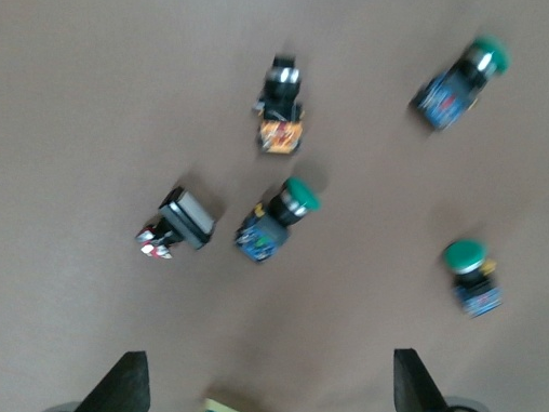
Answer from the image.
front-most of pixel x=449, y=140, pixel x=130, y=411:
Pixel x=130, y=411.
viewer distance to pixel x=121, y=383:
0.130 m.
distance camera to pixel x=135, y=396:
0.141 m.
